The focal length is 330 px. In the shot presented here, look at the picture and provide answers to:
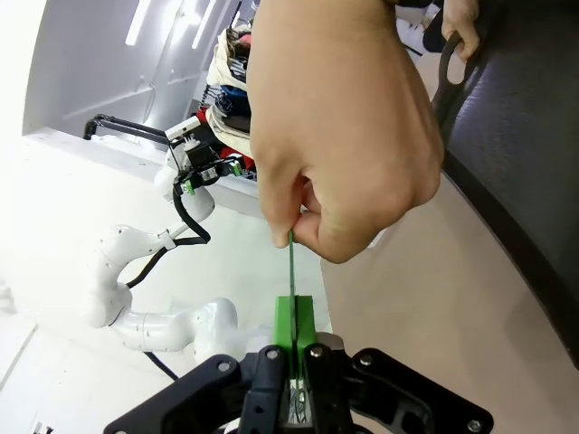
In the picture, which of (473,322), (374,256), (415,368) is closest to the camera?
(473,322)

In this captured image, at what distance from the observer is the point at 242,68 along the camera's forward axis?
1.583m

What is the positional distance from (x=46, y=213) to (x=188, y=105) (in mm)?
4713

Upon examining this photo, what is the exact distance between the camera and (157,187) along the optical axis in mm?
776

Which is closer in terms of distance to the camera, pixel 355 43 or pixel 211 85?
pixel 355 43

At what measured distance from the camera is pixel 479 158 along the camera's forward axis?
36.1cm

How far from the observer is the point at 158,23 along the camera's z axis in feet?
9.541

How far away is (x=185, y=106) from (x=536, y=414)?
647.8 centimetres

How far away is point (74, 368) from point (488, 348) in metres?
3.152

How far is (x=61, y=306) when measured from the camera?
220.2 centimetres

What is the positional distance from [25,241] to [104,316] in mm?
1919

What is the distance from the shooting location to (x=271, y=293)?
2.108m

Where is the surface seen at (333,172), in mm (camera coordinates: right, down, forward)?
(19, -22, 138)

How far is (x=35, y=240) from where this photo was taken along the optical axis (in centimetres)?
189.3

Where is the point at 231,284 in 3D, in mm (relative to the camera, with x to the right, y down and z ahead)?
(-381, 386, 2067)

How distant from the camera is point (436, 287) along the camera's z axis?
401 millimetres

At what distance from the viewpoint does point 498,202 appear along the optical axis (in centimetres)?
32.2

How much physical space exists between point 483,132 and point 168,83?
4779 millimetres

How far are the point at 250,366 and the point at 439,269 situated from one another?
371 millimetres

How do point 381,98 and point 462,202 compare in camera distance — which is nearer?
point 381,98

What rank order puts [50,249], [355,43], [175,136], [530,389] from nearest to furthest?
[355,43] → [530,389] → [175,136] → [50,249]

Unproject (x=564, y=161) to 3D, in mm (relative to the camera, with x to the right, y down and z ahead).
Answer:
(265, -61, 229)

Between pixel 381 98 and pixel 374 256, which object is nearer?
pixel 381 98
